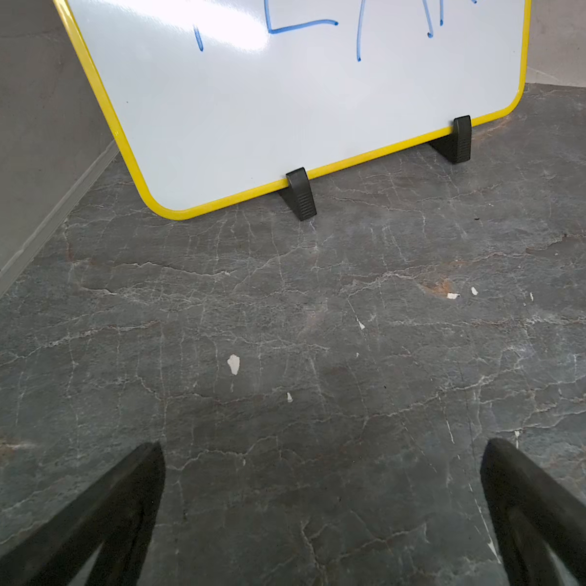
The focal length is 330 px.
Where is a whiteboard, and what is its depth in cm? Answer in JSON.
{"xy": [240, 90], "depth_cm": 19.2}
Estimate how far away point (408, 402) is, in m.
0.158
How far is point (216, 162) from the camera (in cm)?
19.9
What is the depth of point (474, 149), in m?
0.277
